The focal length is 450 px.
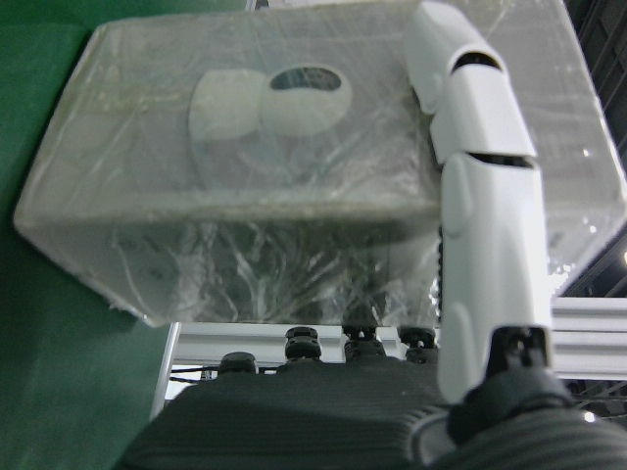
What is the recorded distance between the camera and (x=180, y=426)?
0.081 m

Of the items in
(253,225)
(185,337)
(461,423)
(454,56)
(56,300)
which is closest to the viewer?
(461,423)

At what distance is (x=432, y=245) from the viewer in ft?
0.392

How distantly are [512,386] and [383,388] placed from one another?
31 millimetres

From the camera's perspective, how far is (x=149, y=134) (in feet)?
0.432

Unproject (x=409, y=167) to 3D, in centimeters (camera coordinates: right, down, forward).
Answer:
(2.4, -1.8, 11.4)

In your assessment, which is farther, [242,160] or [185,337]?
[185,337]

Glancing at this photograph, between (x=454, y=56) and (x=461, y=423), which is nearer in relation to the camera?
(x=461, y=423)

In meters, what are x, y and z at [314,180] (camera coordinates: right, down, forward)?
(0.000, -0.015, 0.116)

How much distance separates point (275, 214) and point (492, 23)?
0.281 ft

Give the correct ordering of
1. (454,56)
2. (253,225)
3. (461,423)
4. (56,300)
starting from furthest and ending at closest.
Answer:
(56,300), (253,225), (454,56), (461,423)

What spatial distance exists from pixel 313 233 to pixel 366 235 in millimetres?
14

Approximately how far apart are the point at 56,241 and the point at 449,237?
0.110 meters

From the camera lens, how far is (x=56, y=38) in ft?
0.468

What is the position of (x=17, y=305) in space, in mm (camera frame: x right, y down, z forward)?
(-85, 19, 128)

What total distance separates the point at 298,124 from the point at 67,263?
0.085 meters

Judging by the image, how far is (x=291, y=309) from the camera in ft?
0.534

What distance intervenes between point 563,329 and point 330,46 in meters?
0.322

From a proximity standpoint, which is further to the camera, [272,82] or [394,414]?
[272,82]

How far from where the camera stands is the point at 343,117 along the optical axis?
12.5 centimetres

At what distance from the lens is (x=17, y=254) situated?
0.420ft

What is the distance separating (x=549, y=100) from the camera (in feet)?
0.385

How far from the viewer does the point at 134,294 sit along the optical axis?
0.529 feet
